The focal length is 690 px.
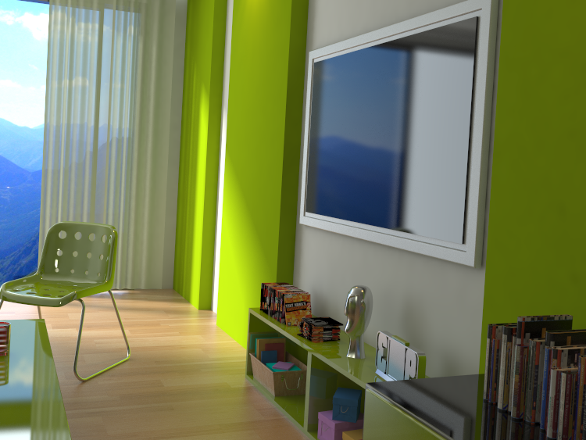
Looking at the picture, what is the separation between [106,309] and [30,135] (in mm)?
7116

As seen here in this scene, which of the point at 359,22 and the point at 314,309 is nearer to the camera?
the point at 359,22

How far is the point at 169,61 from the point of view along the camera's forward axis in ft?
19.3

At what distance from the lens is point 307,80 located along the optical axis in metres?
3.80

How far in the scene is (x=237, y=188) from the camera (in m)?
4.59

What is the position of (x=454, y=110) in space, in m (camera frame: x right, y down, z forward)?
(0.58, -0.40, 2.49)

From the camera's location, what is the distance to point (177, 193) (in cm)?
615

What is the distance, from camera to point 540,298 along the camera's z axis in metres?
1.99

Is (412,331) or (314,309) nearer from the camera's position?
(412,331)

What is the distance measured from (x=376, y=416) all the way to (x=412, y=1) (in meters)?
1.75

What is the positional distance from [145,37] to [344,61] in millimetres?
2994

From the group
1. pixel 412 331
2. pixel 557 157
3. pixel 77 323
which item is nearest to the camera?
pixel 557 157

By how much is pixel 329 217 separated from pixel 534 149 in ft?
5.08

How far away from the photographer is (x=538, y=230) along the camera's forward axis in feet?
6.54

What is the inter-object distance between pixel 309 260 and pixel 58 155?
288cm

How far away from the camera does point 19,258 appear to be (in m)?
11.5

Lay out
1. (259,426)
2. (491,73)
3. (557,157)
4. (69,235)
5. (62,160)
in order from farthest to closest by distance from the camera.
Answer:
(62,160)
(69,235)
(259,426)
(491,73)
(557,157)

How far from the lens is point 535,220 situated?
2006mm

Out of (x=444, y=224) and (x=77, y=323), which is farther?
(x=77, y=323)

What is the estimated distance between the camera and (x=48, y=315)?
4.95m

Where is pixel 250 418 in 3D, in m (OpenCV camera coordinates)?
(-0.19, 0.90, 3.18)

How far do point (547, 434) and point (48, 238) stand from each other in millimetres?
3175

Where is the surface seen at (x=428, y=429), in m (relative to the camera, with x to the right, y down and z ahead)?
(0.31, 0.47, 1.60)
